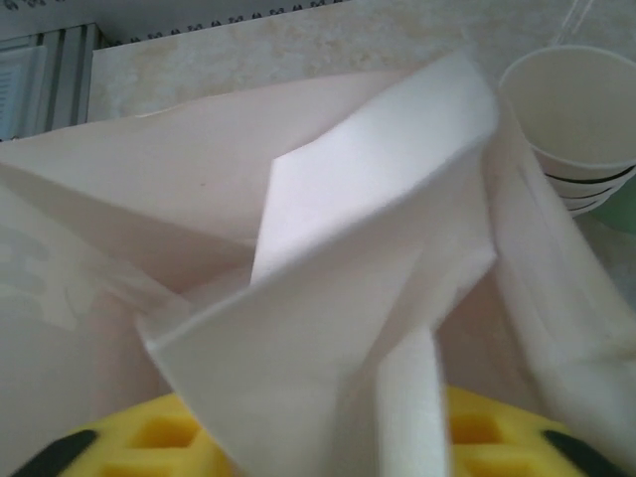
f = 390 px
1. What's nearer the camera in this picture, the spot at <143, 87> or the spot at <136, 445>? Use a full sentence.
Between the spot at <136, 445> and the spot at <143, 87>, the nearer to the camera turns out to be the spot at <136, 445>.
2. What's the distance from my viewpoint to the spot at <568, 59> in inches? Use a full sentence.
Looking through the camera, the spot at <568, 59> is about 9 inches away.
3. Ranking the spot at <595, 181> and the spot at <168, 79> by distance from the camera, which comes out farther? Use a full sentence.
Depth comparison of the spot at <595, 181> and the spot at <168, 79>: the farther is the spot at <168, 79>.
